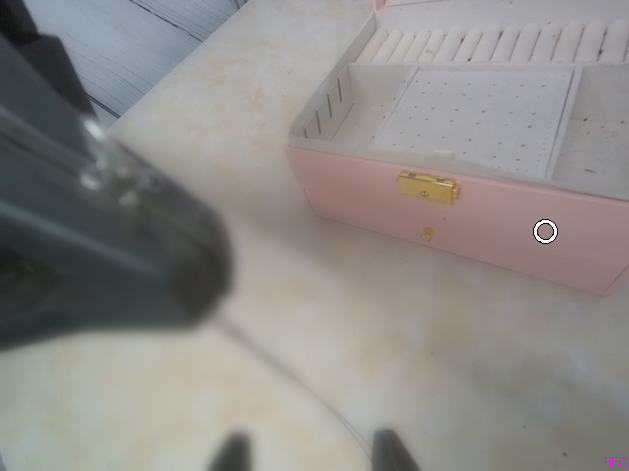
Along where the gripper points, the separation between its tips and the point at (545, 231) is 10.0 centimetres.
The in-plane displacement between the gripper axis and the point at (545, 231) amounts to 12.9 centimetres right and 2.1 centimetres up.
